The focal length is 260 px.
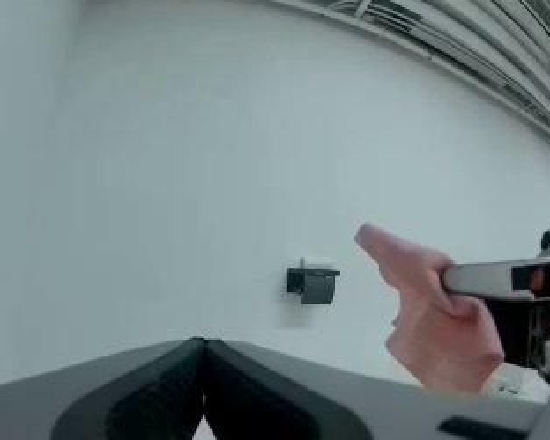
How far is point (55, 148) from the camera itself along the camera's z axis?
77.7cm

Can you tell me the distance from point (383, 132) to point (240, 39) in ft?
2.840

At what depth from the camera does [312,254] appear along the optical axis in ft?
3.698

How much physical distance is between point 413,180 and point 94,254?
1.550m

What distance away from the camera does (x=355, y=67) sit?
1.400m

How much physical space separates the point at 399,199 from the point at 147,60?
1.366 metres

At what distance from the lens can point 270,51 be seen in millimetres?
1205

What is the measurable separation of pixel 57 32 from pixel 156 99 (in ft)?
1.658

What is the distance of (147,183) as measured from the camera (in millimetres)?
907

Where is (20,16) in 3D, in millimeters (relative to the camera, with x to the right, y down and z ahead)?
(-719, -638, 434)

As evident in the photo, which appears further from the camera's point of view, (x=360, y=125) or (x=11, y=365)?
(x=360, y=125)

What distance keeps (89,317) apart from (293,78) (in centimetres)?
137.5

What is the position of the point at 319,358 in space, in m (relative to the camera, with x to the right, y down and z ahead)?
(0.206, 0.571, 1.075)

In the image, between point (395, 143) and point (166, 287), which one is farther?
point (395, 143)

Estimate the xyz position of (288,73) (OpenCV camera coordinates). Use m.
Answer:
(0.091, -0.710, 1.219)

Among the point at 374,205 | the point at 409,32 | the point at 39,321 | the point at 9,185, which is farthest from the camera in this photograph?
the point at 409,32

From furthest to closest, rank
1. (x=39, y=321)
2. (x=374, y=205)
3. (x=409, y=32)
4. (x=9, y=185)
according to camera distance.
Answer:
(x=409, y=32) → (x=374, y=205) → (x=39, y=321) → (x=9, y=185)

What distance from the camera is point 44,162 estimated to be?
0.755m

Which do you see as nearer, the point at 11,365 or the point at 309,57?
the point at 11,365

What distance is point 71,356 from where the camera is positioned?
72.2 cm

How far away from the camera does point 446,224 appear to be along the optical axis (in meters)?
1.486

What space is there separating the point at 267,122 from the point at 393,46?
1.204 meters

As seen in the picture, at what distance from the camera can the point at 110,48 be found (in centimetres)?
90.1
